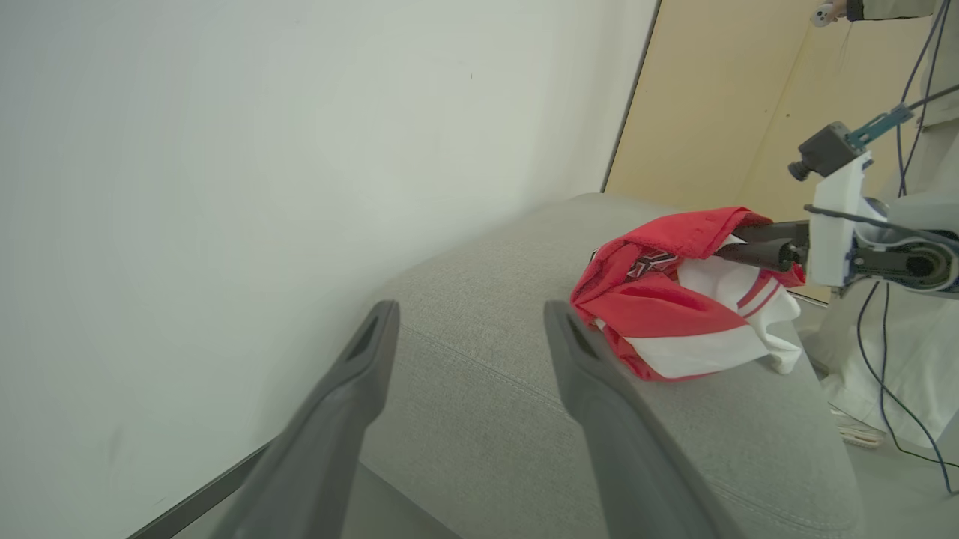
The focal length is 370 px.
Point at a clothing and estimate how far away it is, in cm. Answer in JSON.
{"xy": [684, 308], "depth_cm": 29.7}
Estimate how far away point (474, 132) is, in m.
0.674
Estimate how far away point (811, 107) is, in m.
1.142
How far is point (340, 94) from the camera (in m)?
0.422
